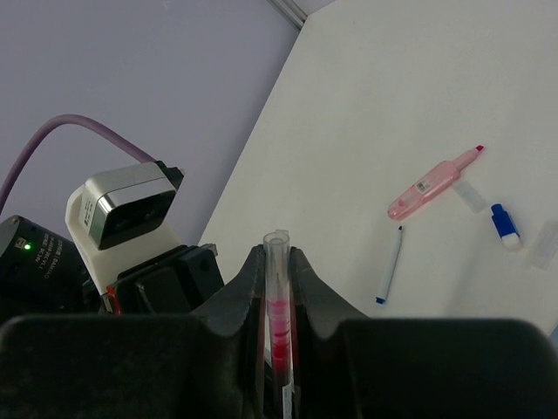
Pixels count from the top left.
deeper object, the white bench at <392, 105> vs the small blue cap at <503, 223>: the white bench
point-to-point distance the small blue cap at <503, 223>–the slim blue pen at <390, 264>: 11.6 cm
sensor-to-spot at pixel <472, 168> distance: 34.5 cm
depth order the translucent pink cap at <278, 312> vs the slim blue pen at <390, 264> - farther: the slim blue pen
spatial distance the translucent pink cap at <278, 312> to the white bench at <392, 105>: 41.3 cm
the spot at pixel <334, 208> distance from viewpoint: 47.5 cm
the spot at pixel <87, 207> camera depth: 17.5 cm
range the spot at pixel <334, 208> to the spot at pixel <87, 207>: 34.6 cm
